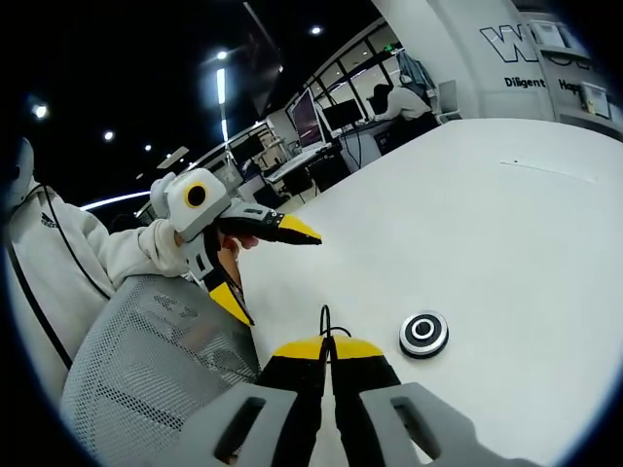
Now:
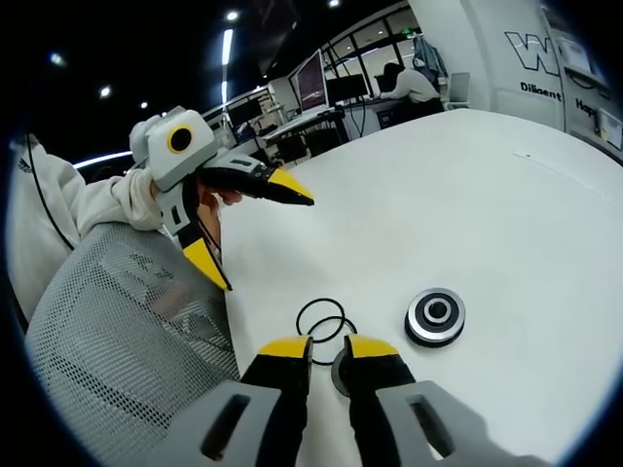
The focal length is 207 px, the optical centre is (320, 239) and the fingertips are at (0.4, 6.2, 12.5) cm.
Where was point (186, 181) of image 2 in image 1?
[206, 231]
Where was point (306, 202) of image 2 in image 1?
[314, 242]
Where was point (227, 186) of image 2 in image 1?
[243, 232]
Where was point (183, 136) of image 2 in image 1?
[198, 193]
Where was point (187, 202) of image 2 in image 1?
[209, 250]
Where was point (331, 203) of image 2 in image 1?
[337, 240]
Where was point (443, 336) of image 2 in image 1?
[428, 349]
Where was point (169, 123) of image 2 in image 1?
[184, 181]
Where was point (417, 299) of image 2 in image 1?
[406, 320]
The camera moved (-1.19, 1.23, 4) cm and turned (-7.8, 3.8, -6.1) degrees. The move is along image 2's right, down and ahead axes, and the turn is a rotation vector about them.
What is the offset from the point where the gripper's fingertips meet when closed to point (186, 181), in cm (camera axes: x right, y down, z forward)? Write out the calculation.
Same point in image 1: (206, 231)
Lens distortion: too large to triangulate
Depth by eye ≈ 17.5 cm
Right of the camera ≈ -13.9 cm
Down from the camera ≈ -6.0 cm
From the fingertips = (right, down, depth) − fingertips = (-13.9, -6.0, 17.5) − (0.4, 6.2, 12.5) = (-14.3, -12.2, 5.0) cm
Would the fingertips close on that exact spot? no
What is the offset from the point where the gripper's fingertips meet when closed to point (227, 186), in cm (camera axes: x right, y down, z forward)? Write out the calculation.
Same point in image 1: (243, 232)
Lens distortion: too large to triangulate
Depth by eye ≈ 19.7 cm
Right of the camera ≈ -9.8 cm
Down from the camera ≈ -5.6 cm
From the fingertips = (right, down, depth) − fingertips = (-9.8, -5.6, 19.7) − (0.4, 6.2, 12.5) = (-10.2, -11.8, 7.2) cm
Would the fingertips close on that exact spot? no
